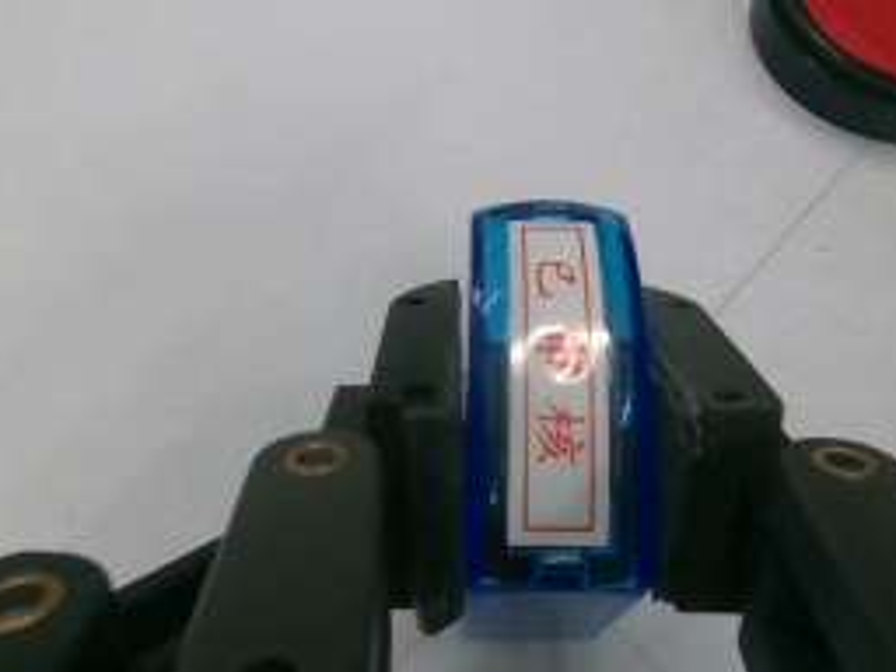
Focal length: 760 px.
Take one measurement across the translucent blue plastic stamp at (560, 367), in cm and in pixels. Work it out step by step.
Real span ≈ 6.2 cm
Opposite edges: (560, 204), (560, 635)
Span in pixels = 635 - 204 = 431 px
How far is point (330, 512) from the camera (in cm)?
7.1
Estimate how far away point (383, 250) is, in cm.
15.9
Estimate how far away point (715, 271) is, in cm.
15.9
